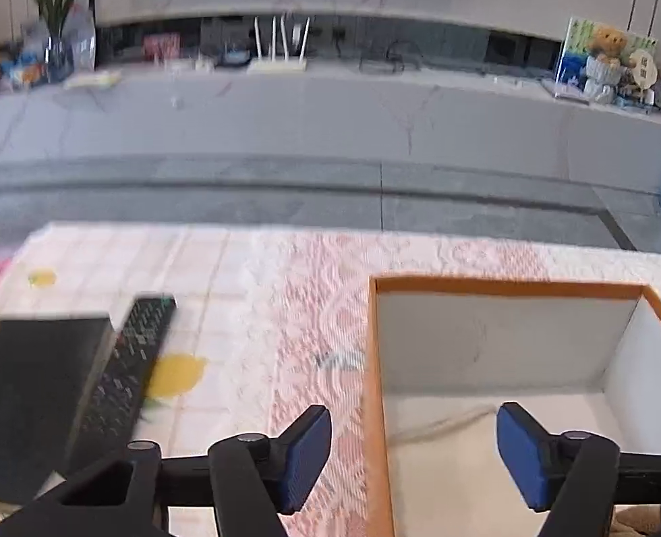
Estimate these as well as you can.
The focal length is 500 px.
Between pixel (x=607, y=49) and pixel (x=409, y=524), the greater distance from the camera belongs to pixel (x=607, y=49).
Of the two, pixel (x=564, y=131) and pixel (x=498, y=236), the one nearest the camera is pixel (x=498, y=236).
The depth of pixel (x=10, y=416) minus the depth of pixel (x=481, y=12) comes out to -1.25 m.
